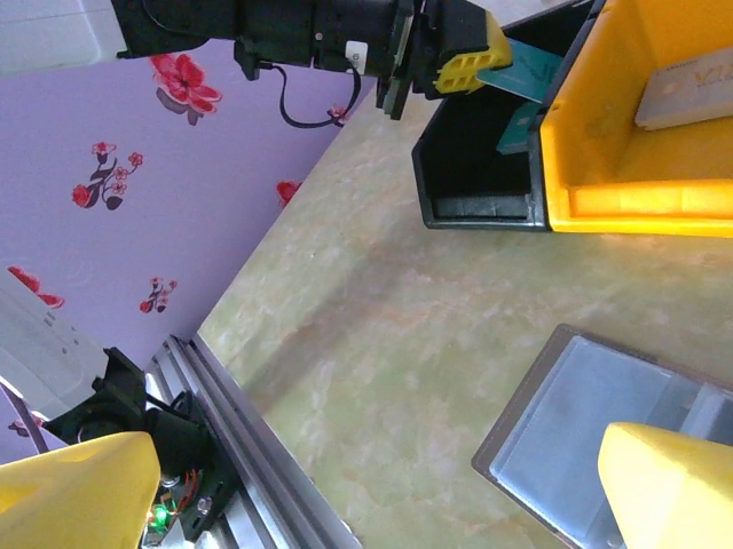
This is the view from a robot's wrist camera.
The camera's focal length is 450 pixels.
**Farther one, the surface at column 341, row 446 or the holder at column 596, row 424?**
The surface at column 341, row 446

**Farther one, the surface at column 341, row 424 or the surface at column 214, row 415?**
The surface at column 214, row 415

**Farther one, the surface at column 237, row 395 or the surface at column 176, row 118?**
The surface at column 176, row 118

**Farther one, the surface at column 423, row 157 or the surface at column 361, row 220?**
The surface at column 361, row 220

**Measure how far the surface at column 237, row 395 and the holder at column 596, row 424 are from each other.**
38.9 centimetres

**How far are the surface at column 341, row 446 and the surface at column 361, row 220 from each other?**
27.2 centimetres

